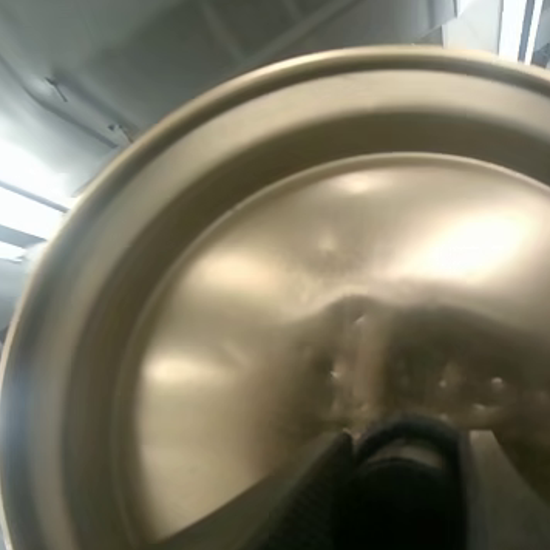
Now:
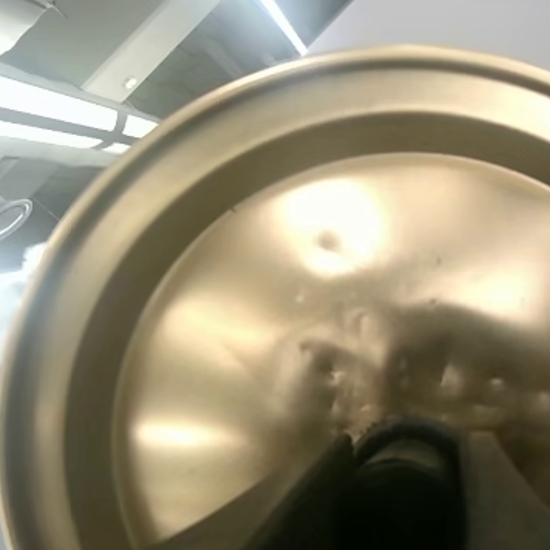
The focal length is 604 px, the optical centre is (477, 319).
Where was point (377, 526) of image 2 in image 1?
moved
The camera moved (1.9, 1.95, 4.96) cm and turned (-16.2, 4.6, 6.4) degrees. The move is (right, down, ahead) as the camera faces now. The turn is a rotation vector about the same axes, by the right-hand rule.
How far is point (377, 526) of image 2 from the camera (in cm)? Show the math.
Match in image 1: it moved, so can't triangulate
Depth: about 11.2 cm
